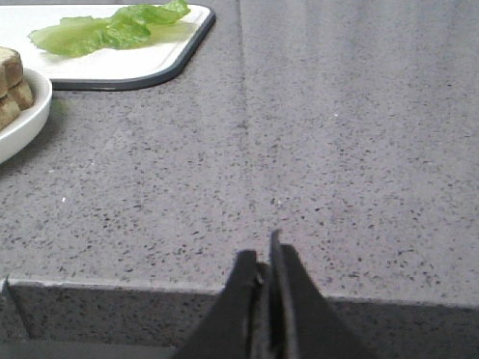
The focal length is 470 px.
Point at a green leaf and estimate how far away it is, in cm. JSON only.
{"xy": [106, 30], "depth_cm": 45.3}
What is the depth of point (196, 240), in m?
0.224
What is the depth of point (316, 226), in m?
0.231
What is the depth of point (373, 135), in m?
0.305
